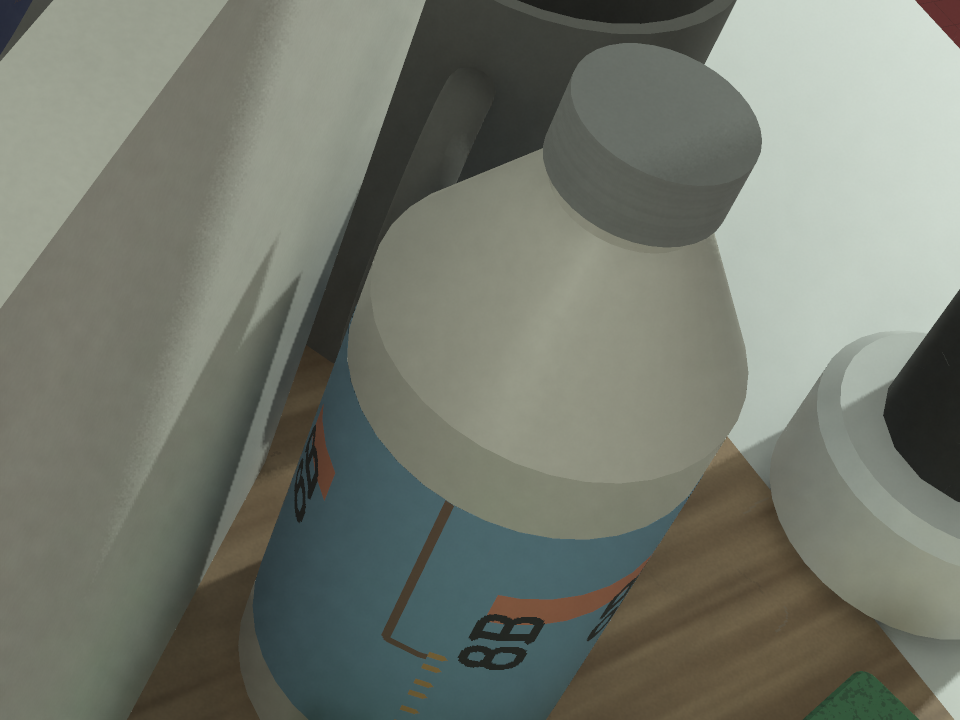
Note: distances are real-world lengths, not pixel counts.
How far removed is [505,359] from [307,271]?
5.3 cm

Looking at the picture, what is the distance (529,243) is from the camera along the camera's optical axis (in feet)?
0.918

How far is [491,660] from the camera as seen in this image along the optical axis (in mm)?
325

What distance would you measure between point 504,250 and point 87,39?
5.34 inches

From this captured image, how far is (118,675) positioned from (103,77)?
0.590 feet

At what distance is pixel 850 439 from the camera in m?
0.416

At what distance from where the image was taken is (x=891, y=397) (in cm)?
42.4

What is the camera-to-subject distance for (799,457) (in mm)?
429

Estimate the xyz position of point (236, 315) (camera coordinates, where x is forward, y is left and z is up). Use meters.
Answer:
(0.255, 0.033, 0.006)

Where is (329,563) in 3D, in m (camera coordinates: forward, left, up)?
(0.325, 0.026, -0.036)

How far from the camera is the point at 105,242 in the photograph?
155 mm

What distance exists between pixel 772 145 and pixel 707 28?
169 mm

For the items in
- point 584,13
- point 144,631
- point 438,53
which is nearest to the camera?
point 144,631

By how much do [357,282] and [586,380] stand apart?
0.140 m

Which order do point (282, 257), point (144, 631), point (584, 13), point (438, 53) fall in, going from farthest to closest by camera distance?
point (584, 13), point (438, 53), point (144, 631), point (282, 257)

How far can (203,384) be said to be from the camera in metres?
0.253

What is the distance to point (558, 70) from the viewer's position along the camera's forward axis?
1.184 feet

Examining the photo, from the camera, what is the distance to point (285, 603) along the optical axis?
345 millimetres

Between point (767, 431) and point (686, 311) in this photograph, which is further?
point (767, 431)

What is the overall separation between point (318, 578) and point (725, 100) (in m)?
0.114

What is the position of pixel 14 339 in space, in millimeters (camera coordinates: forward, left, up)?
(139, 35, 2)

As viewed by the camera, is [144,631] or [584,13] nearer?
[144,631]
